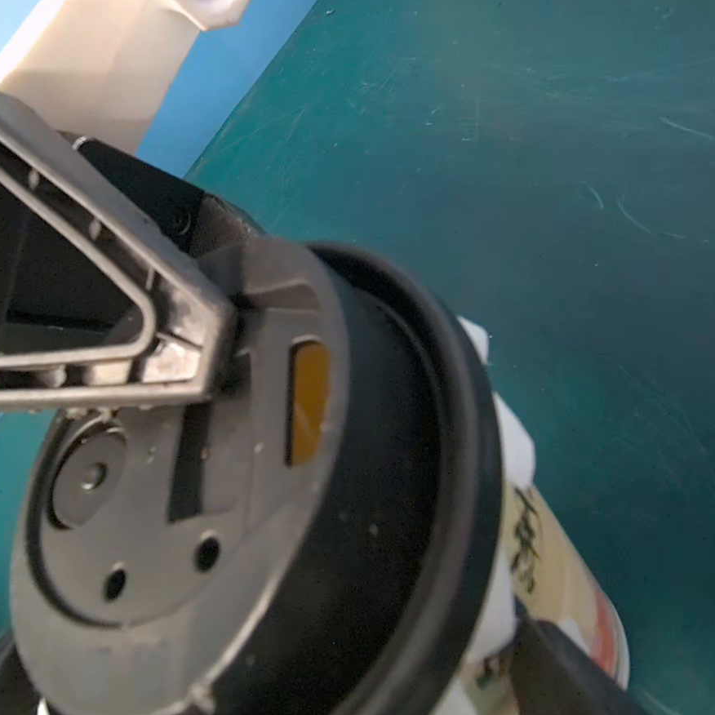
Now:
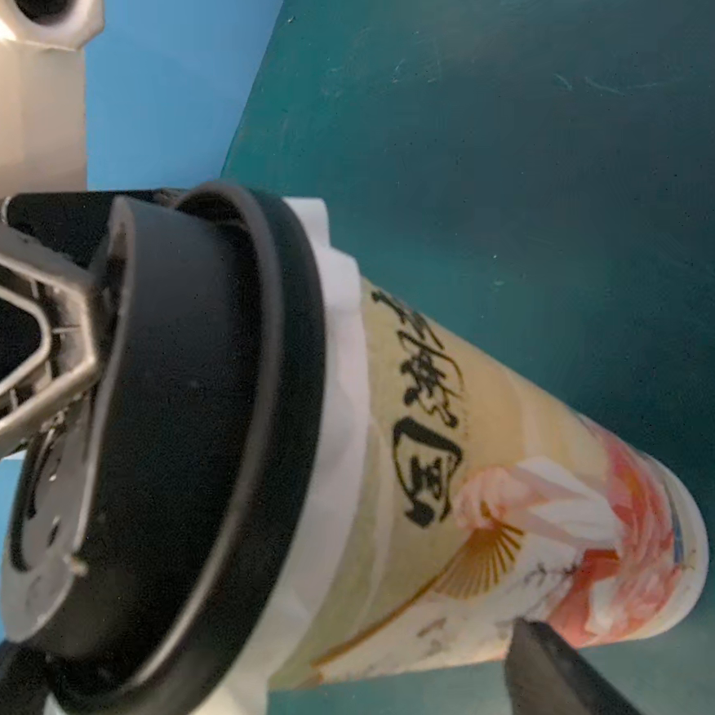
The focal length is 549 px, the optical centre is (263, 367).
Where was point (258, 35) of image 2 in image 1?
[290, 12]
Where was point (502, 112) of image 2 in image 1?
[529, 201]
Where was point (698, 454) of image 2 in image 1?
[640, 588]
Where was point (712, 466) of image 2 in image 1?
[650, 603]
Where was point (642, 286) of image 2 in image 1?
[625, 418]
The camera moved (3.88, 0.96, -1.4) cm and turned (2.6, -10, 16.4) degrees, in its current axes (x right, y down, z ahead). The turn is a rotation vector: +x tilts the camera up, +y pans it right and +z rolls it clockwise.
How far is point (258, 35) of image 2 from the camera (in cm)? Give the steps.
Match in image 1: (290, 12)
Lens distortion: small, but non-square pixels can throw off triangulation
Depth by eye ≈ 60.8 cm
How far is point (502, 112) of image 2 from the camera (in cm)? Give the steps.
Match in image 1: (529, 201)
Lens distortion: small, but non-square pixels can throw off triangulation
Depth by eye ≈ 28.1 cm
